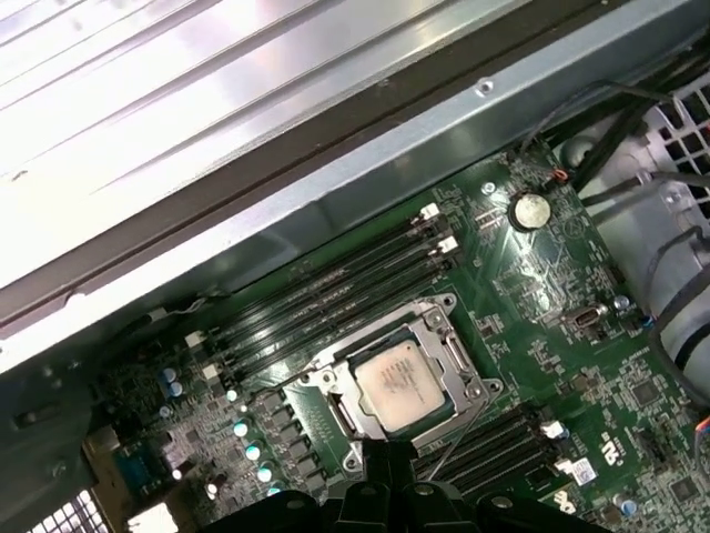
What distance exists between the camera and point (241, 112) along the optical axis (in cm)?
28.4

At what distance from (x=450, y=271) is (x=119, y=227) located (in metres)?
0.186

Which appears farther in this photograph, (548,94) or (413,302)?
(413,302)

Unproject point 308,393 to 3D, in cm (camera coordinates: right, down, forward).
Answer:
(-2.6, 7.0, 25.5)

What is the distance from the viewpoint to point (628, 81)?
24.8cm

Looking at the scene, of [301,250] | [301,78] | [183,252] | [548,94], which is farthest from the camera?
[301,78]

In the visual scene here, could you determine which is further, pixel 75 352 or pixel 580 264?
pixel 580 264

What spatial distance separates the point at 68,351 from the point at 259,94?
0.618 ft

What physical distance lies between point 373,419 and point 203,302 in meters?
0.115

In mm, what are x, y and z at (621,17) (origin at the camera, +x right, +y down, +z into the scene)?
(67, -64, 108)

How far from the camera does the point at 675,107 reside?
9.42 inches

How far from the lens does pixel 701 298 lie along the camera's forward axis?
26.3 centimetres

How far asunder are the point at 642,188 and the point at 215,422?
0.965ft

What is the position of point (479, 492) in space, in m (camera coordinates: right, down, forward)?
(0.071, 0.123, 0.246)

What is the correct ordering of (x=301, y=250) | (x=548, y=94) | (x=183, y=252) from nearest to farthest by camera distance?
(x=183, y=252), (x=548, y=94), (x=301, y=250)

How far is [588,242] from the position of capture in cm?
25.4

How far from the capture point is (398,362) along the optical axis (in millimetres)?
246

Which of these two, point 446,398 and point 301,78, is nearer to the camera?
point 446,398

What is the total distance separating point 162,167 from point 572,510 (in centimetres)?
32.6

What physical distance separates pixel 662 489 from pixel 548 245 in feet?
0.502

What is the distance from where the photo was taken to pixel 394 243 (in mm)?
255

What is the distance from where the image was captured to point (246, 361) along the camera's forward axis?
0.836 ft

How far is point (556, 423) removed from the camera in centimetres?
23.2
